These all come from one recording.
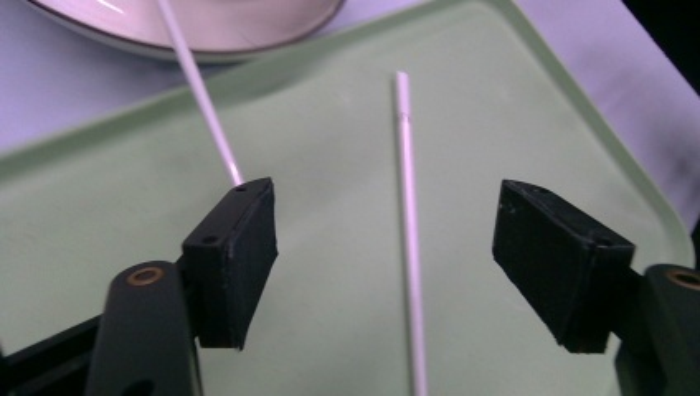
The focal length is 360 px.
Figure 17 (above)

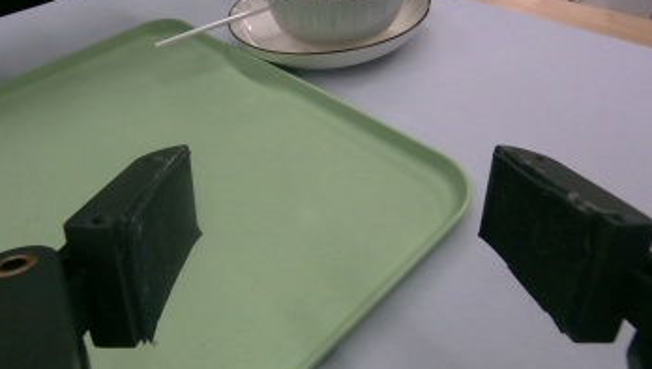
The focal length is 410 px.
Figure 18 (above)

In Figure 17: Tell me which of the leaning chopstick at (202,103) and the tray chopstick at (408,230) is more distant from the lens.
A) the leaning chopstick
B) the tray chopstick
B)
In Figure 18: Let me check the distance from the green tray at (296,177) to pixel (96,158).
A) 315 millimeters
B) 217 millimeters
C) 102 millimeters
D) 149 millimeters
D)
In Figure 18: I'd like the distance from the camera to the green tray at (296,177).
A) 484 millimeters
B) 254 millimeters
B)
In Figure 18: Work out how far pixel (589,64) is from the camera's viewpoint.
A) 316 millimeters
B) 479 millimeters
A)
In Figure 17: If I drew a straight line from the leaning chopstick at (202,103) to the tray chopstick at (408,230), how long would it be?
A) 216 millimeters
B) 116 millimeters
B)
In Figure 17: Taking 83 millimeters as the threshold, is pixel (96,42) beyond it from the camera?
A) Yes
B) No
A)
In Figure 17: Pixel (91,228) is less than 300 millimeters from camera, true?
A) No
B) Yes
B)
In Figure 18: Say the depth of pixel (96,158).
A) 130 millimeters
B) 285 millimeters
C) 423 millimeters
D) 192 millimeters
B)
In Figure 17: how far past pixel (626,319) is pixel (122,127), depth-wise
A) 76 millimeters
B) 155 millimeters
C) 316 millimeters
A)
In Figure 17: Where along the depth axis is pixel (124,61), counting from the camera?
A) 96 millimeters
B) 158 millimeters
B)
